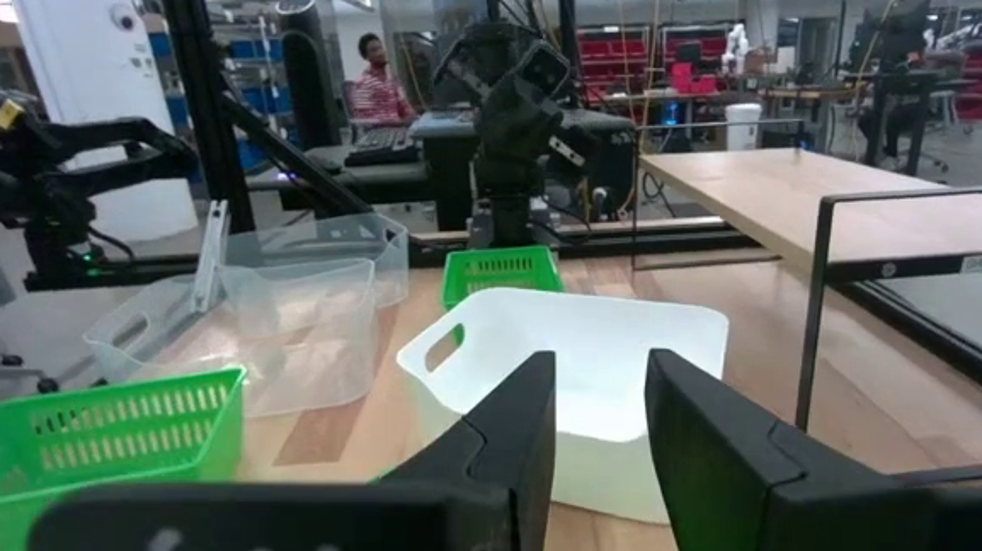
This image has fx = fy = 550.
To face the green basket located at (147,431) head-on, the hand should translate 28.1 cm to the left and 16.7 cm down.
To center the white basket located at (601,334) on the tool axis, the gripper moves 2.8 cm to the right and 12.7 cm down.
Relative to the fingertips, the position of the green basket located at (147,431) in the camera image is lower.
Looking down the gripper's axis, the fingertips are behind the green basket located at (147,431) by 21.2 cm.
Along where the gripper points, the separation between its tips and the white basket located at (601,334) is 27.9 cm.
